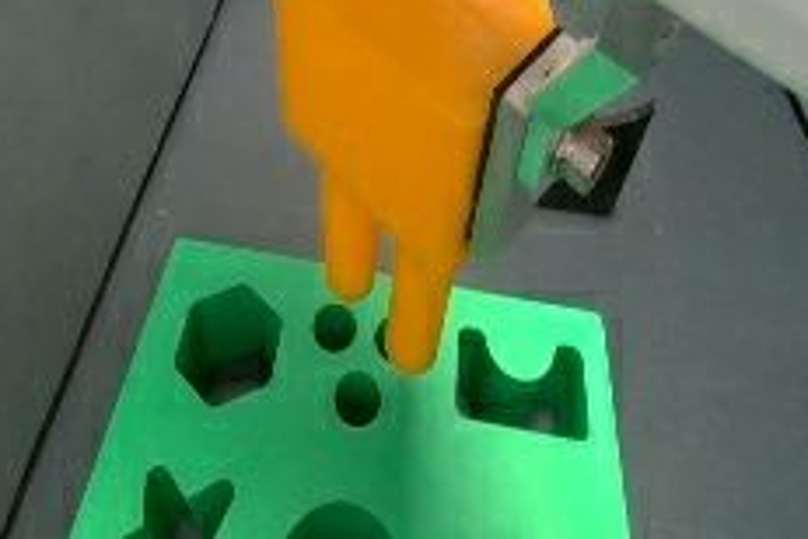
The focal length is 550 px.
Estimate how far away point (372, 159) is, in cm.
13.4
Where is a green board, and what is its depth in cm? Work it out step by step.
Position in the image: (264, 414)
Opposite edges: (99, 462), (617, 462)
Span in the image = 617 - 99 = 518 px
Actual span ~ 22.9 cm
Depth = focal length * actual span / span in the image = 550 * 22.9 / 518 = 24.3 cm
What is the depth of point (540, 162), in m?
0.106
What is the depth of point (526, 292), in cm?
35.0
